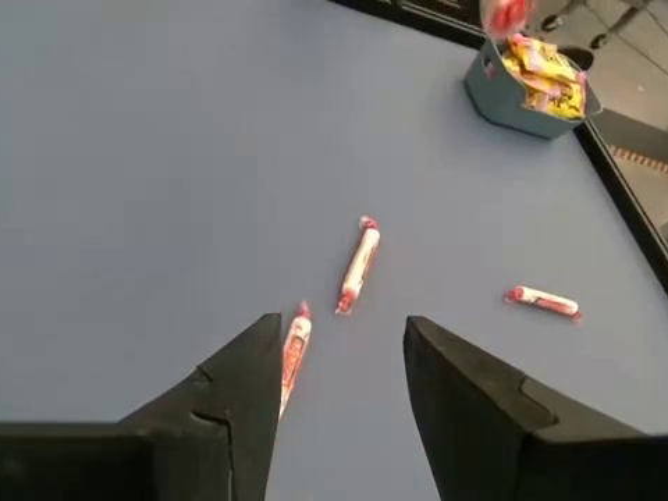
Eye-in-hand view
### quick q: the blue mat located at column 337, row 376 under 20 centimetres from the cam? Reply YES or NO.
NO

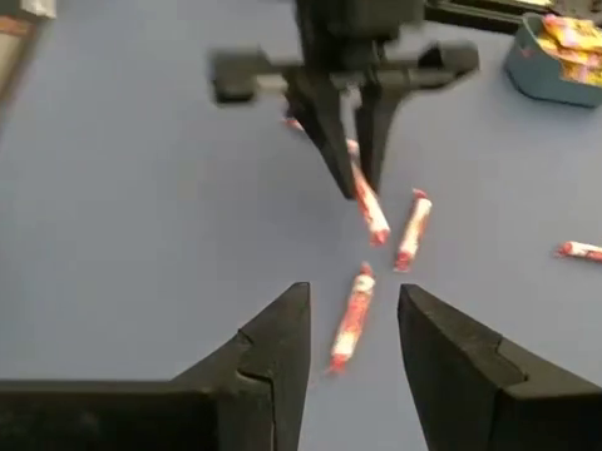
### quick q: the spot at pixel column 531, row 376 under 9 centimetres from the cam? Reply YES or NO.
YES

